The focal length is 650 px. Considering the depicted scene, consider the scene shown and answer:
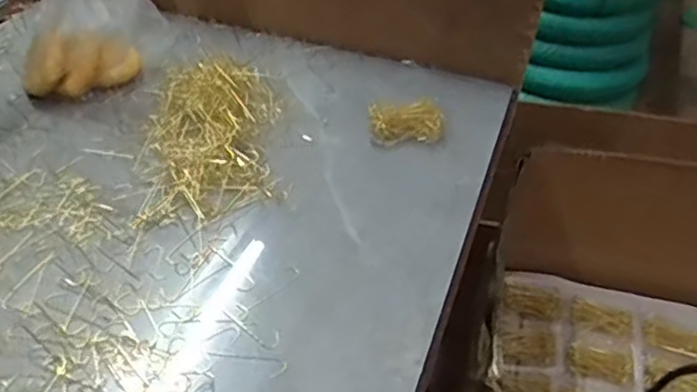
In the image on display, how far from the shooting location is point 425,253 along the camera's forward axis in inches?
20.95

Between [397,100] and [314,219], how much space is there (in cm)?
18.1

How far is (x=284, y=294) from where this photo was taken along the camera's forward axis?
48.8 centimetres

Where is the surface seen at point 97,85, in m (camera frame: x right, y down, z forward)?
(-0.261, -0.116, 0.680)

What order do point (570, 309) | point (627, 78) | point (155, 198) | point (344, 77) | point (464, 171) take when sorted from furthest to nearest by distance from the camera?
point (627, 78)
point (570, 309)
point (344, 77)
point (464, 171)
point (155, 198)

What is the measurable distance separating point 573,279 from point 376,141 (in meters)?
0.400

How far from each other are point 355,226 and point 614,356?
1.341ft

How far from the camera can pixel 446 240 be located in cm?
55.7

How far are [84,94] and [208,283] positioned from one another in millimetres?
302

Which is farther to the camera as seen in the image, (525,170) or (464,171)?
(525,170)

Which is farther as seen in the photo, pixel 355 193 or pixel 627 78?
pixel 627 78

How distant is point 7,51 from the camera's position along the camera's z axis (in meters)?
0.757

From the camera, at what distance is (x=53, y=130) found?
0.638 m

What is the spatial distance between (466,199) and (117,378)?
0.329 meters

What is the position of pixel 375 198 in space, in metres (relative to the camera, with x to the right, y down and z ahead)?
(0.024, 0.002, 0.581)

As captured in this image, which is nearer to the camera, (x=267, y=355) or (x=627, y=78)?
(x=267, y=355)

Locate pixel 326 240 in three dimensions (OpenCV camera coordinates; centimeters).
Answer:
(-1.8, 3.6, 53.3)

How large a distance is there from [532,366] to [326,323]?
0.375m

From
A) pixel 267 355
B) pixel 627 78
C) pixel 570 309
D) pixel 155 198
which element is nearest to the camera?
pixel 267 355

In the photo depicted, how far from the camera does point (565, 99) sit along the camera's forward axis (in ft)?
5.944

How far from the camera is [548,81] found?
1721 millimetres

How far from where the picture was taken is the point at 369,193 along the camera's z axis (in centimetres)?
58.4

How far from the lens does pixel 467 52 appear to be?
78.0 cm
